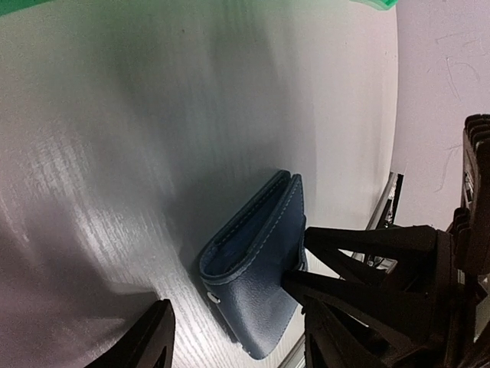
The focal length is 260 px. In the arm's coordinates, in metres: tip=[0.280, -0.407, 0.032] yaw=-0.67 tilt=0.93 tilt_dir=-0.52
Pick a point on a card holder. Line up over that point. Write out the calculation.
Card holder: pixel (246, 260)
Spot straight below the gripper: (218, 304)
Gap right in the picture ≈ 0.011 m
Gap up in the picture ≈ 0.020 m
Picture right, in the arm's axes = (cos(yaw), sin(yaw)) = (cos(-0.67), sin(-0.67)) = (0.784, -0.621)
Picture up, in the arm's axes = (-sin(yaw), cos(yaw)) = (0.621, 0.784)
Move = gap right × picture right + gap up × picture up = 0.011 × (0.784, -0.621) + 0.020 × (0.621, 0.784) = (0.021, 0.009) m
New position = tip + move = (0.280, -0.407) + (0.021, 0.009) = (0.301, -0.398) m
Distance to move = √(0.021² + 0.009²) = 0.023 m
Lined up to begin with (within 0.02 m)? 0.023 ≥ 0.02, so no
